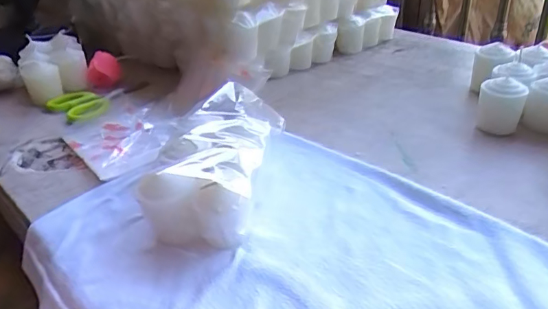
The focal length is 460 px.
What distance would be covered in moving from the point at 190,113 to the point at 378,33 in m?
0.371

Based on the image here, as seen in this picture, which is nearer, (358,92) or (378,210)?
(378,210)

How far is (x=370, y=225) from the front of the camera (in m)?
0.312

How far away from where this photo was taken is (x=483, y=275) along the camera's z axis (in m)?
0.265

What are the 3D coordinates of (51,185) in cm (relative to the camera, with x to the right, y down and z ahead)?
(-18.7, 2.6, 38.9)

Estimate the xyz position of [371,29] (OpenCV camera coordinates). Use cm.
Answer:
(13.2, -16.9, 62.2)

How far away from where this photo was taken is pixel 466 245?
11.39 inches

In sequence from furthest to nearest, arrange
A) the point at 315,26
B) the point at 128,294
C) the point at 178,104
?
the point at 315,26, the point at 178,104, the point at 128,294

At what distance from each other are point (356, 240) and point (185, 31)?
374 mm

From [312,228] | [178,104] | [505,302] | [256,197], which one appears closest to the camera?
[505,302]

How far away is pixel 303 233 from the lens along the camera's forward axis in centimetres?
31.0

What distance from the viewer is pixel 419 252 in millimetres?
288

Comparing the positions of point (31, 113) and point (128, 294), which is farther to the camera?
point (31, 113)

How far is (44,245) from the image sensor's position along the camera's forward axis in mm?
333

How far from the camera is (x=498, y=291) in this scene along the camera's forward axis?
256 millimetres

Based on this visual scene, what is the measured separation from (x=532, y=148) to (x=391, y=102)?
14.5cm

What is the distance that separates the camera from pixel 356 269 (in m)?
0.280

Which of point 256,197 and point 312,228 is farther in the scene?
point 256,197

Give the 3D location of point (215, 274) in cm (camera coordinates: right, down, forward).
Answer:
(-3.6, 7.5, 28.7)

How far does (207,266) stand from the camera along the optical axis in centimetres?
29.4

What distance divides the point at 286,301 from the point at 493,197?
17.6cm

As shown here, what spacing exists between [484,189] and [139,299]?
0.256m

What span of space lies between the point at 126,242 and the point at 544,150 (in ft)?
1.123
